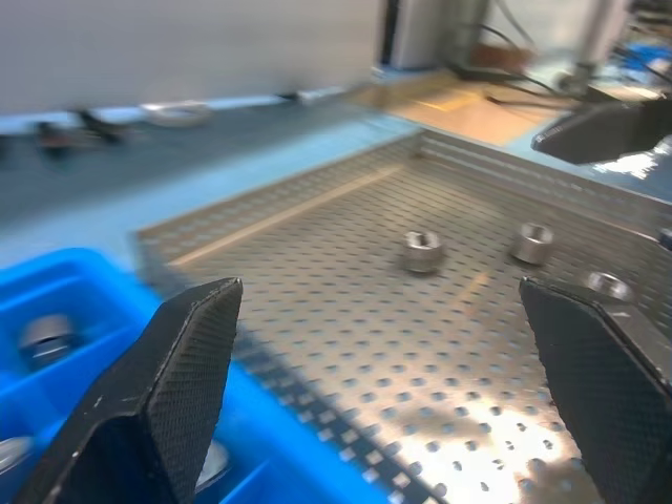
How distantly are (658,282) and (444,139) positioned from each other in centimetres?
29.4

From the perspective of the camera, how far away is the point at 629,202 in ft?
1.406

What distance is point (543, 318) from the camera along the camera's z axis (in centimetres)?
9.3

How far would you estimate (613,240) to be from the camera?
40.7cm

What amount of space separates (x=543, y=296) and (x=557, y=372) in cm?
1.7

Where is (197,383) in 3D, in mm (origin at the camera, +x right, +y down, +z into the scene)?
(-26, 24, 75)

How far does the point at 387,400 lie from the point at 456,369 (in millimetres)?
53

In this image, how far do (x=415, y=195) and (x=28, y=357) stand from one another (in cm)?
38.4

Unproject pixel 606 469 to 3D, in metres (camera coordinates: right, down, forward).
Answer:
(0.047, 0.038, 0.071)

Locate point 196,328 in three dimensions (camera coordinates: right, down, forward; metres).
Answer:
(-0.026, 0.013, 0.075)

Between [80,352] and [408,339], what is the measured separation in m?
0.195

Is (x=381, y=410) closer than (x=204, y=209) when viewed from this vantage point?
Yes

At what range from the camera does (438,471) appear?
207mm

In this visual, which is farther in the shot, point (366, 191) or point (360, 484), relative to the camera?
point (366, 191)

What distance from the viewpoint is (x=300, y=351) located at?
26.8 cm

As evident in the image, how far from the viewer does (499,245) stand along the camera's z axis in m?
0.392

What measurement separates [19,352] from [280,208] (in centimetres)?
25.2

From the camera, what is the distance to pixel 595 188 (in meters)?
0.445

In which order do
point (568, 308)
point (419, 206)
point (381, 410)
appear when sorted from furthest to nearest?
point (419, 206) > point (381, 410) > point (568, 308)

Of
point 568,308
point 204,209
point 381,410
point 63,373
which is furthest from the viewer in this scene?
point 204,209

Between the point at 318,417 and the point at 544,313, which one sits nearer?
the point at 544,313

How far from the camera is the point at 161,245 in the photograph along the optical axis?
1.093 ft

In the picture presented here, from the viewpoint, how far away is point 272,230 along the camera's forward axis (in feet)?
1.293
